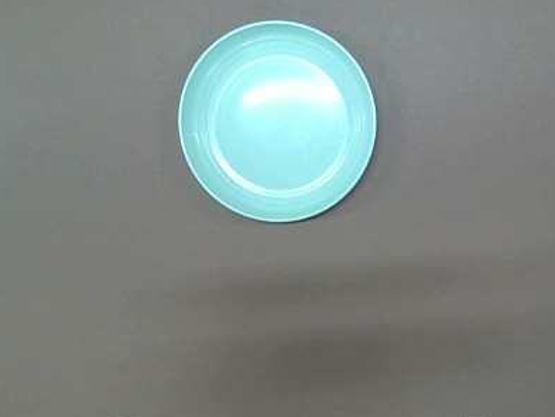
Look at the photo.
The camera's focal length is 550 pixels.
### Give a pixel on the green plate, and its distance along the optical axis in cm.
x=277, y=120, 56 cm

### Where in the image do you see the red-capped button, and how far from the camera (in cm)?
I'd need a view that shows the red-capped button, and this one doesn't.

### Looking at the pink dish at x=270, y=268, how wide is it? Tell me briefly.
I can't find the pink dish in this picture.

